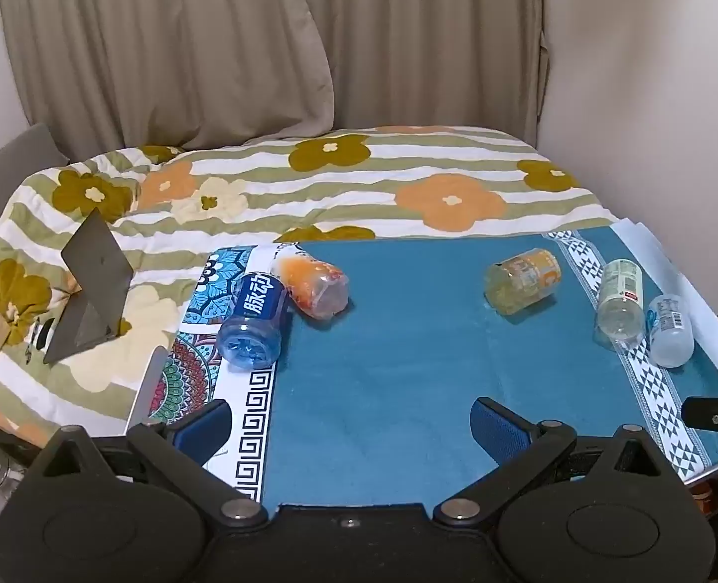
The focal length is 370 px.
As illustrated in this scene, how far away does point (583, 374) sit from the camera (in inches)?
13.33

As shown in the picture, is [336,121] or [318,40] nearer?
[318,40]

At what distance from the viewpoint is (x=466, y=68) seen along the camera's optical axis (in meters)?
1.276

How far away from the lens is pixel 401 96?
4.480 feet

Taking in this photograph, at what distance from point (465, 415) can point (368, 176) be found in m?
0.834

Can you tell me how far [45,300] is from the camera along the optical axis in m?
0.705

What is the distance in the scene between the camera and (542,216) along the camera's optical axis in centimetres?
84.9

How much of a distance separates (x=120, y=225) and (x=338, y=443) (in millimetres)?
1027

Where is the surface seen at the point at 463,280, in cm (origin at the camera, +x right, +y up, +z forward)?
(13.0, 1.5, 45.1)

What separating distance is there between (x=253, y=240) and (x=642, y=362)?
812mm

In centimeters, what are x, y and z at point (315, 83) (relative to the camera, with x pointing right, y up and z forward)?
(-14.9, 74.2, 117.1)

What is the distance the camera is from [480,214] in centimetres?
87.9

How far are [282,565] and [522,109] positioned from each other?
1690mm

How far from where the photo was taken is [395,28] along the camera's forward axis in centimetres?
115.3

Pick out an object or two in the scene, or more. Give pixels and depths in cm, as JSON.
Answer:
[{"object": "grey folded stand", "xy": [92, 291], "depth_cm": 59.0}, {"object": "orange cup", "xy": [314, 283], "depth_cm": 38.1}, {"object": "frosted white cup", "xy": [670, 328], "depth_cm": 30.8}, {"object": "flowered quilt", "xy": [309, 181], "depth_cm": 103.7}, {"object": "yellow-orange labelled cup", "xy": [523, 281], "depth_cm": 36.9}, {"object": "green-labelled cup", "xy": [620, 298], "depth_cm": 33.8}]

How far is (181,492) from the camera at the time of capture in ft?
0.191

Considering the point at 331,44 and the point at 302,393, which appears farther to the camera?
the point at 331,44

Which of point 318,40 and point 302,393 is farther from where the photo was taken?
point 318,40
